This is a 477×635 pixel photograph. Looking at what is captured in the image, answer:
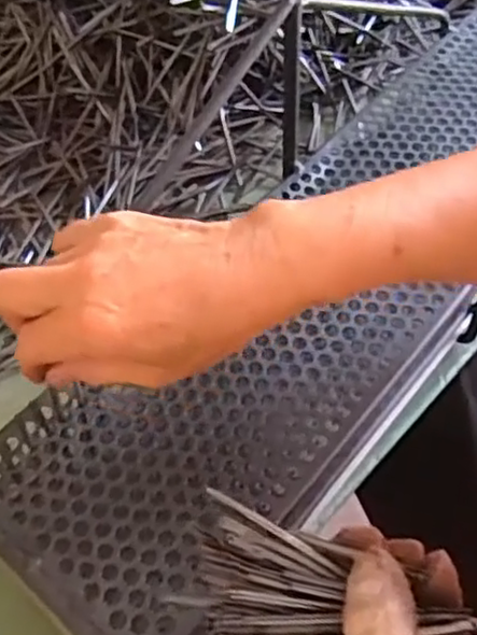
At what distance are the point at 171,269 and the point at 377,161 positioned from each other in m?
0.26

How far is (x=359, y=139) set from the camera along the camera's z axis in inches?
20.52

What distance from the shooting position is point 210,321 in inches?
11.85

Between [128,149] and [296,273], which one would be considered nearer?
[296,273]

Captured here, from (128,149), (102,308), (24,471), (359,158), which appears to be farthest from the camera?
(128,149)

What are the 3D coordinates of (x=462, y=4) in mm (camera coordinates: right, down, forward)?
(232, -325, 733)

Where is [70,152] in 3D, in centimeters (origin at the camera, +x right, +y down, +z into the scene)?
(-14.5, -14.3, 60.5)

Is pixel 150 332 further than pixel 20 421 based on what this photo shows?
No

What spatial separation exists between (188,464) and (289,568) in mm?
85

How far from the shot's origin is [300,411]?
398 millimetres

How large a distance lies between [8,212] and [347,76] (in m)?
0.34

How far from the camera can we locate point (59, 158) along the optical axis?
61.0cm

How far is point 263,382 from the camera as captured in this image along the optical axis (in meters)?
0.40

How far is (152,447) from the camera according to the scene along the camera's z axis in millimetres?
387

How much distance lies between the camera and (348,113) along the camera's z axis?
669 millimetres

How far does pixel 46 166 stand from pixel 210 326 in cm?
36.7

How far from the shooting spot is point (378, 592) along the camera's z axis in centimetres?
28.2

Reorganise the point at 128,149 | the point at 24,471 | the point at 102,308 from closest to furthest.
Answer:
1. the point at 102,308
2. the point at 24,471
3. the point at 128,149

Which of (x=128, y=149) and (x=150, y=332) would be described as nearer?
(x=150, y=332)

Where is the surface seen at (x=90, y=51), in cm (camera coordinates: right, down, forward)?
(-13.4, -24.1, 62.9)

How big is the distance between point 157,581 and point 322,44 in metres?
0.52

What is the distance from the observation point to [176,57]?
1.945 ft

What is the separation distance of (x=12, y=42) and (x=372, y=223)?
19.62 inches
